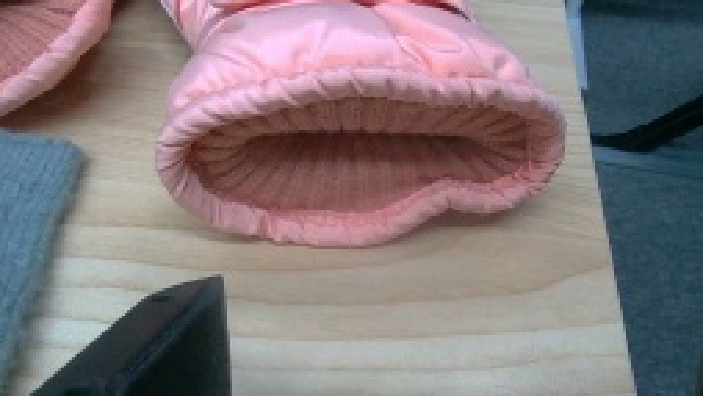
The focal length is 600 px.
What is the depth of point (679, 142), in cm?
127.1
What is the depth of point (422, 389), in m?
0.137
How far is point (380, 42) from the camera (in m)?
0.132
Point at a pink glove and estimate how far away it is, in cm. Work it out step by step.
Position in the image: (361, 117)
Opposite edges: (170, 99), (552, 99)
Apparent size = 552 - 170 = 382 px
Real size: about 8.5 cm
Distance from the camera = focal length * real size / apparent size = 600 * 8.5 / 382 = 13.4 cm
